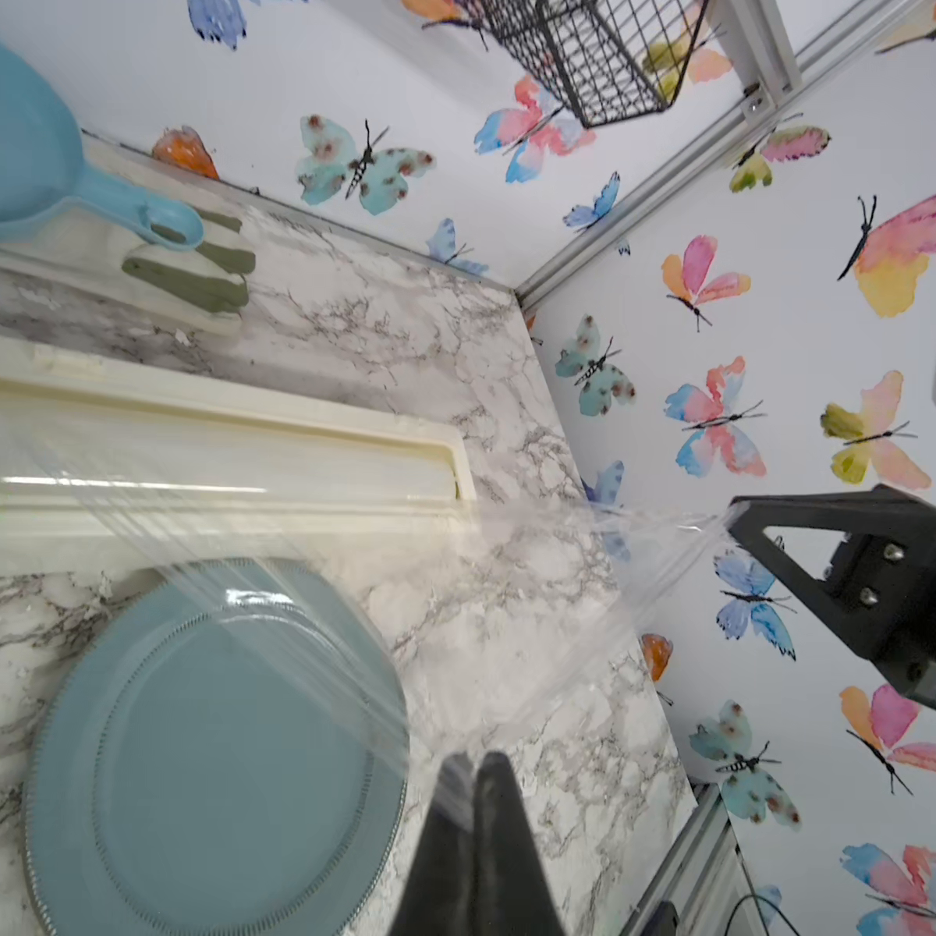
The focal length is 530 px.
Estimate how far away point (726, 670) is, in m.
0.722
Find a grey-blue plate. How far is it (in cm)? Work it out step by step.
Location: (214, 810)
Endpoints: (35, 748), (368, 748)
Span in pixels = 368 - 35 = 333 px
Real span ≈ 19.9 cm
Depth = focal length × real span / span in pixels = 530 × 19.9 / 333 = 31.7 cm
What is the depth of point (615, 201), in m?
0.751
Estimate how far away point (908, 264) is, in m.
0.573
